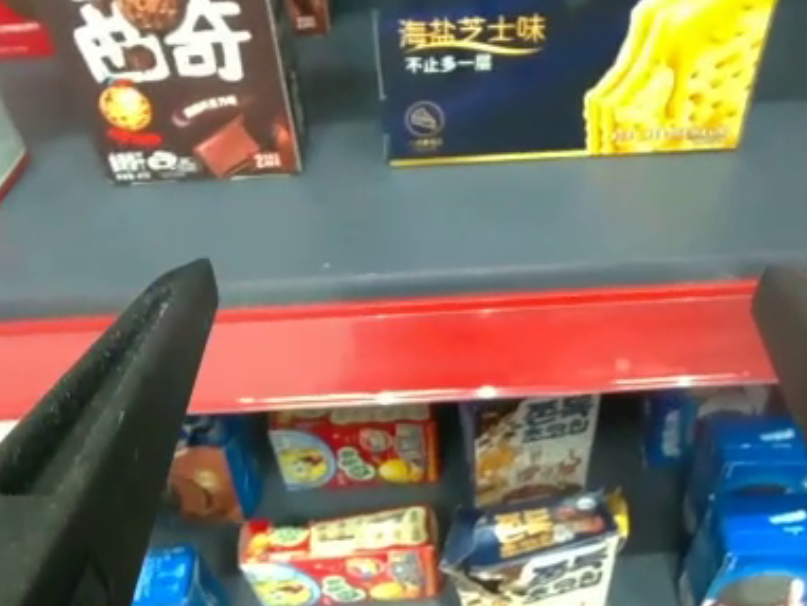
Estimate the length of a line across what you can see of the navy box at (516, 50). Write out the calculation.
Physical span ~ 15.0 cm
Edge pixels: (378, 50), (759, 50)
Span in the image = 759 - 378 = 381 px
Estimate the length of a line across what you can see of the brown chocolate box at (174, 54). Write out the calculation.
Physical span ~ 8.2 cm
Edge pixels: (62, 61), (288, 47)
Span in the image = sqrt((288 - 62)**2 + (61 - 47)**2) = 226 px
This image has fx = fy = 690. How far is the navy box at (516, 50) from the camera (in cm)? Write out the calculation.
Depth = focal length * physical span / span in the image = 690 * 15.0 / 381 = 27.2 cm
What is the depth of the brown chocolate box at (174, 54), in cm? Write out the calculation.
Depth = focal length * physical span / span in the image = 690 * 8.2 / 226 = 25.0 cm
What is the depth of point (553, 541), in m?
0.426
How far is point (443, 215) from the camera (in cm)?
27.6
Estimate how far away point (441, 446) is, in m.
0.613
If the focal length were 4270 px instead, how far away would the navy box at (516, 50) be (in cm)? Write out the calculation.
Depth = focal length * physical span / span in the image = 4270 * 15.0 / 381 = 168.1 cm
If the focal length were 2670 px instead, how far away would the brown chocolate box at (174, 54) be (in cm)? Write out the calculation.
Depth = focal length * physical span / span in the image = 2670 * 8.2 / 226 = 96.9 cm
